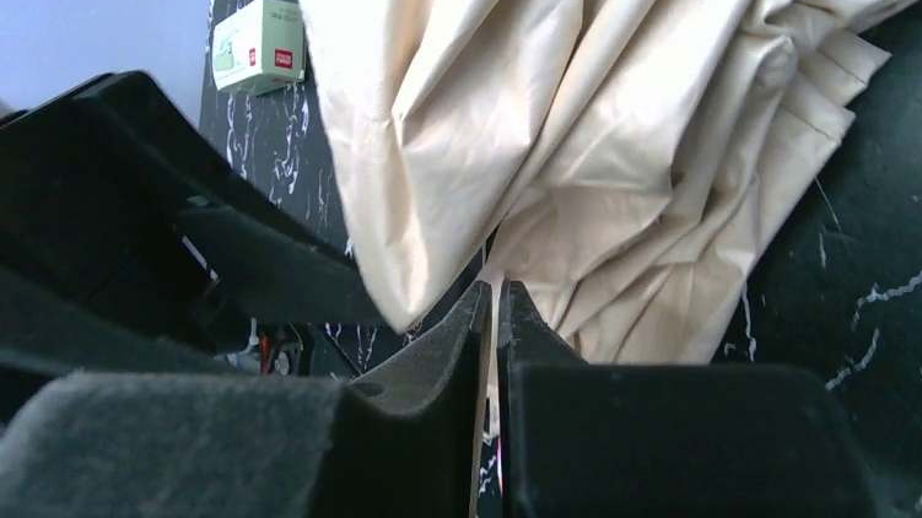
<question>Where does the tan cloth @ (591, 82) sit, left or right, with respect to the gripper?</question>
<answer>Right, I think.</answer>
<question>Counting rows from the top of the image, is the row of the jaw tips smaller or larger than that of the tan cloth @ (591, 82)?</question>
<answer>The row number is larger for the jaw tips.</answer>
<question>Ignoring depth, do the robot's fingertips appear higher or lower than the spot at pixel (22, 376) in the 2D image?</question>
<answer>The robot's fingertips are higher in the 2D image.</answer>
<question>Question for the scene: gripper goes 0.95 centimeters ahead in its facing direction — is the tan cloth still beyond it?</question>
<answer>Yes</answer>
